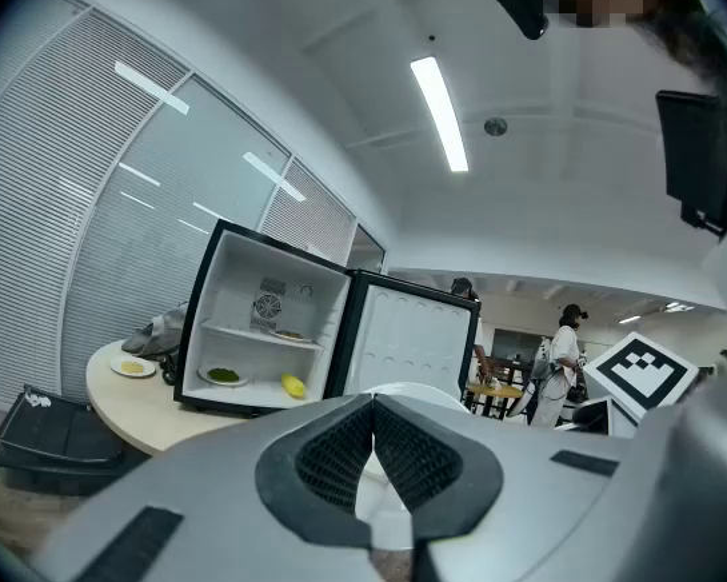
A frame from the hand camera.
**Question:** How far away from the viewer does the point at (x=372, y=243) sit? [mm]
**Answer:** 3023 mm

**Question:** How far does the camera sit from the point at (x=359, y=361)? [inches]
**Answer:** 21.4 in

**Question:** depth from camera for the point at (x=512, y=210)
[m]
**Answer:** 2.279 m

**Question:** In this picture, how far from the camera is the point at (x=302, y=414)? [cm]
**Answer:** 8.4 cm

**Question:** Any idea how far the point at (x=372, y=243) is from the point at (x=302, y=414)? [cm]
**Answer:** 304.6 cm

